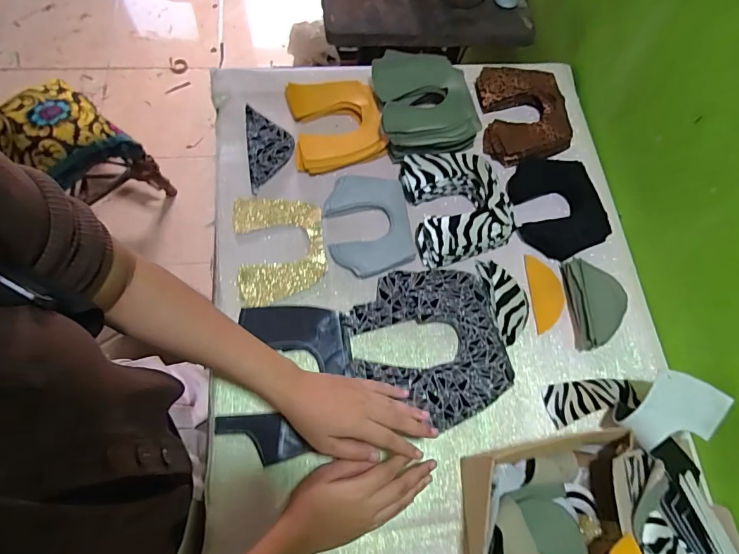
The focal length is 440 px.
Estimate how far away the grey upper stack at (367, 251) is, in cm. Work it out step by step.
Endpoints: (368, 176), (368, 277)
Actual size ≈ 14.4 cm
Size in the image = 277 - 176 = 101 px
Depth = focal length · actual size / size in the image = 440 · 14.4 / 101 = 62.7 cm
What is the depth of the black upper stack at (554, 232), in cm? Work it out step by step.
Endpoints: (526, 159), (571, 256)
Actual size ≈ 16.2 cm
Size in the image = √((571 - 526)² + (256 - 159)²) = 107 px
Depth = focal length · actual size / size in the image = 440 · 16.2 / 107 = 66.6 cm
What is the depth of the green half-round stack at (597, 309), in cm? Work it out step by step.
Endpoints: (573, 257), (591, 349)
Actual size ≈ 12.7 cm
Size in the image = √((591 - 573)² + (349 - 257)²) = 94 px
Depth = focal length · actual size / size in the image = 440 · 12.7 / 94 = 59.4 cm
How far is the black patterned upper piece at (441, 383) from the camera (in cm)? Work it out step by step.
Endpoints: (353, 366), (512, 366)
Actual size ≈ 20.2 cm
Size in the image = 512 - 353 = 159 px
Depth = focal length · actual size / size in the image = 440 · 20.2 / 159 = 55.9 cm
